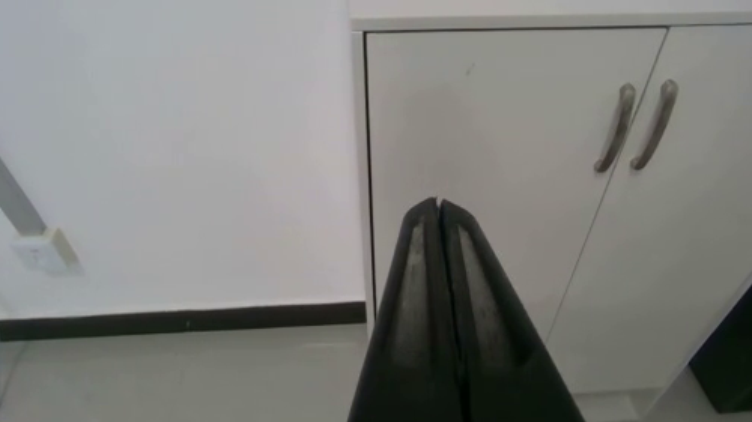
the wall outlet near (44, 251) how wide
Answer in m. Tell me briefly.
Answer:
Somewhere near 0.087 m.
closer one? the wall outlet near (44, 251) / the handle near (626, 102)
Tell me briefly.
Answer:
The handle is the nearer one.
